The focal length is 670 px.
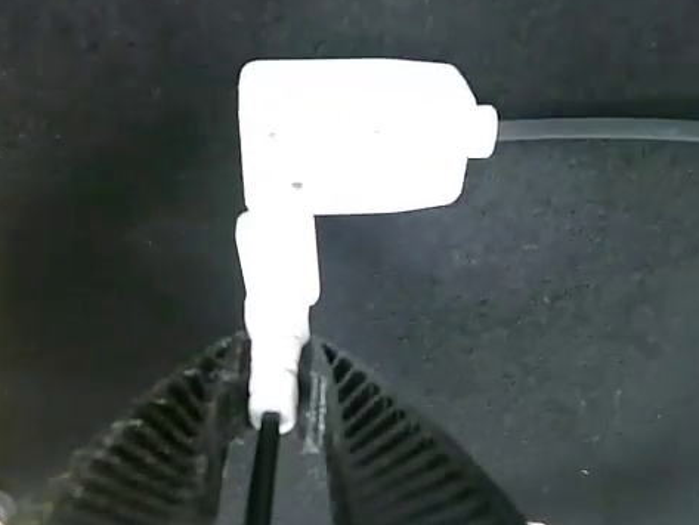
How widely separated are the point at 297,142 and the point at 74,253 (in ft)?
0.258

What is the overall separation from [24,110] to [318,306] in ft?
0.293

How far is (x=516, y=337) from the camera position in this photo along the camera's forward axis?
0.650 ft

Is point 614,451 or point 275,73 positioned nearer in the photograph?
point 275,73

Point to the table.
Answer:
(624,366)

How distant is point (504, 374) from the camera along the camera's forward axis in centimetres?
20.7

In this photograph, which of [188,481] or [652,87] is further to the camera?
[652,87]

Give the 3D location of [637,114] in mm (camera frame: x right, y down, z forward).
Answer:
(65, -34, 156)

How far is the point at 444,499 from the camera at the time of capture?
9.0cm

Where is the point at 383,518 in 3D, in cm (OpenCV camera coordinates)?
(0.4, 3.3, 8.7)

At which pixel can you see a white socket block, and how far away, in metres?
(356, 136), 0.135 metres

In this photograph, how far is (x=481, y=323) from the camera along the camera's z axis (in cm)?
19.5

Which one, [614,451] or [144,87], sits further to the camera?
[614,451]

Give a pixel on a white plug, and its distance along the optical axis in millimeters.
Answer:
[277,292], 130 millimeters

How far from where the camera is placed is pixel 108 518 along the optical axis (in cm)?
8.4

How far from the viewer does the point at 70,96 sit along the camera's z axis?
14.9cm

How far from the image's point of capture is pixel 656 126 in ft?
0.517

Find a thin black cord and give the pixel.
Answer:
[257, 515]

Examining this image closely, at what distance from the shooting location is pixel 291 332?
132mm

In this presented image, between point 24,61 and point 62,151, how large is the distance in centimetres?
2.2

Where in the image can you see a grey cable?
(652, 133)

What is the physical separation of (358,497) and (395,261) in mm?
96
